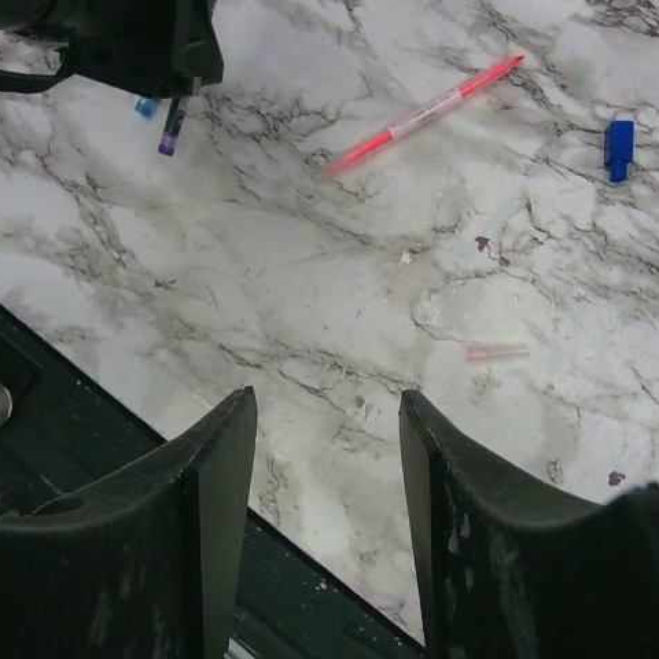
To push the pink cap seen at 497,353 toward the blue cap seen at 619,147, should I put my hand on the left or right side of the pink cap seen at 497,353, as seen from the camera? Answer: Left.
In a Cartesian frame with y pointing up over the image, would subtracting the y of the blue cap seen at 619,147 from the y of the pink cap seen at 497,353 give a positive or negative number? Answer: Negative.
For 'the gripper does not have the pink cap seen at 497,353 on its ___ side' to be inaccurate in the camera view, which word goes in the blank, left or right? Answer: Right.
